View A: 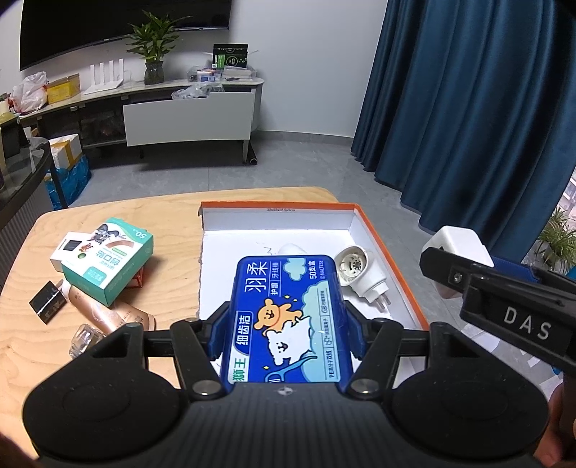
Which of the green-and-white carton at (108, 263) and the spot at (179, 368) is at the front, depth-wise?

The spot at (179, 368).

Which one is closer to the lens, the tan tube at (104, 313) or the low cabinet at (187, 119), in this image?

The tan tube.

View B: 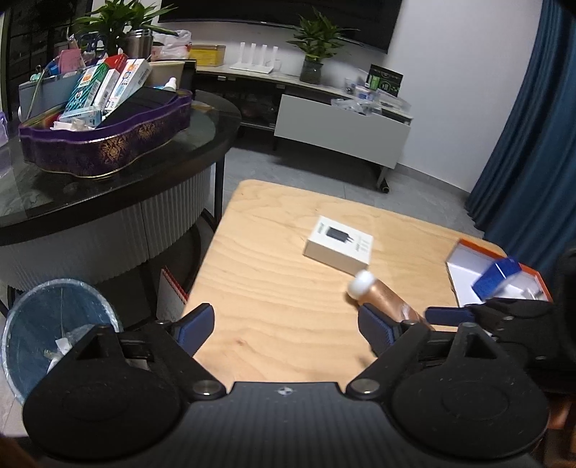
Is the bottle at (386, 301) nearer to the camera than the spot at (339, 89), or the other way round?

The bottle at (386, 301).

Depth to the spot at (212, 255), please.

29.3 centimeters.

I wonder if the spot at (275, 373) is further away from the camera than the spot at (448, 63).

Nope.

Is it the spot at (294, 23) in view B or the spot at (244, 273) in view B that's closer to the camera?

The spot at (244, 273) in view B.

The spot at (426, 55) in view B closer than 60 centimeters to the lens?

Nope.

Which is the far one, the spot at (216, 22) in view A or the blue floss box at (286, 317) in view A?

The spot at (216, 22) in view A.

